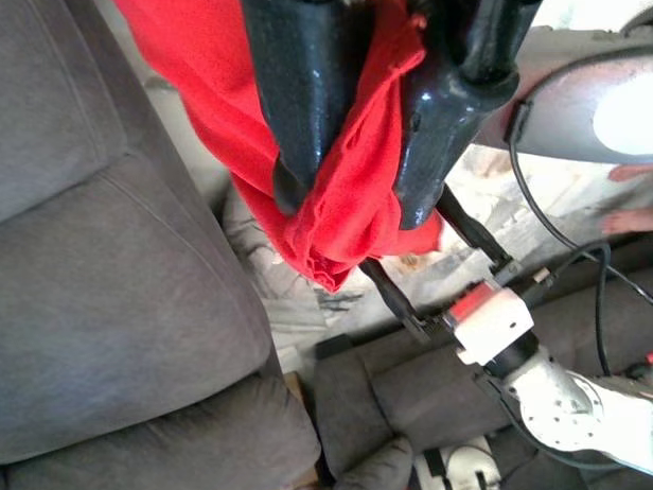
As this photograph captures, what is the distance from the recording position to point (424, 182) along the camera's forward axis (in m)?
0.068

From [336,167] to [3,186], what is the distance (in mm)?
456

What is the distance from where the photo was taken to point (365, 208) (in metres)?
0.068

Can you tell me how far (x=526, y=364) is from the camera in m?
0.284

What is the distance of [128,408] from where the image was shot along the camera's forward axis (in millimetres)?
694

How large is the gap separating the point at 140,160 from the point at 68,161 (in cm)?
7.8

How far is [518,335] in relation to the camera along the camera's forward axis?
27.3 cm

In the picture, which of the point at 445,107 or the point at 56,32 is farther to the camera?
the point at 56,32

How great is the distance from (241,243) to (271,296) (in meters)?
0.170

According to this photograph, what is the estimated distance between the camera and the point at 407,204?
0.074 metres

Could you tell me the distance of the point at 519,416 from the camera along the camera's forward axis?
32.8 centimetres

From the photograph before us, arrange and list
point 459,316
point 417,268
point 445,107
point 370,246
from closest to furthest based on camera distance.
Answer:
point 445,107, point 370,246, point 459,316, point 417,268

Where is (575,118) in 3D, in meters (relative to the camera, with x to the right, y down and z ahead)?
(0.162, -0.083, 0.269)

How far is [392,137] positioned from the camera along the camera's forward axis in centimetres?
5.9

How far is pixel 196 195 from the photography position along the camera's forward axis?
62.6 centimetres

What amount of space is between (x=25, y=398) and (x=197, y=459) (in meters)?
0.302

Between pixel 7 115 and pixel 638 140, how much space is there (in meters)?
0.483

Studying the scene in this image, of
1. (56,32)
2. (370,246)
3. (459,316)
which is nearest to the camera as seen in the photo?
(370,246)

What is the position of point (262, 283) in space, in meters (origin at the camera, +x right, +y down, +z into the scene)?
(-0.153, 0.093, 1.005)

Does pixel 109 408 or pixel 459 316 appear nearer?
pixel 459 316

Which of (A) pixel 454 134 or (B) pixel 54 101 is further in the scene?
(B) pixel 54 101

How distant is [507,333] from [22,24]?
1.429 feet

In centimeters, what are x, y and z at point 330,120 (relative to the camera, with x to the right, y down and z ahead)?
(0.1, -1.8, 6.0)
